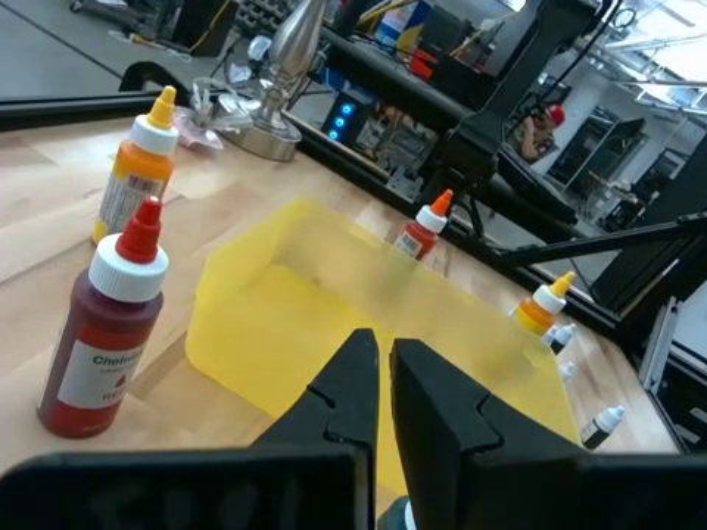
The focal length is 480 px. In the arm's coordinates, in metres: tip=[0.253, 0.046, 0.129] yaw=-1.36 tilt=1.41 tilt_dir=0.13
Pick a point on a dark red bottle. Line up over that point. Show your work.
Dark red bottle: at (99, 346)
Spot straight below the gripper: below the picture
Gap right in the picture: about -0.074 m
Gap up in the picture: about 0.068 m
Picture right, in the arm's axes = (cos(yaw), sin(yaw)) = (cos(-1.36), sin(-1.36)) = (0.209, -0.978)
Picture up, in the arm's axes = (-sin(yaw), cos(yaw)) = (0.978, 0.209)
Move = gap right * picture right + gap up * picture up = -0.074 * (0.209, -0.978) + 0.068 * (0.978, 0.209) = (0.051, 0.087) m
Target = tip + move = (0.253, 0.046) + (0.051, 0.087) = (0.304, 0.133) m
Distance to move = sqrt(0.051^2 + 0.087^2) = 0.101 m
Lined up before the move (within 0.02 m)? 0.101 >= 0.02, so no
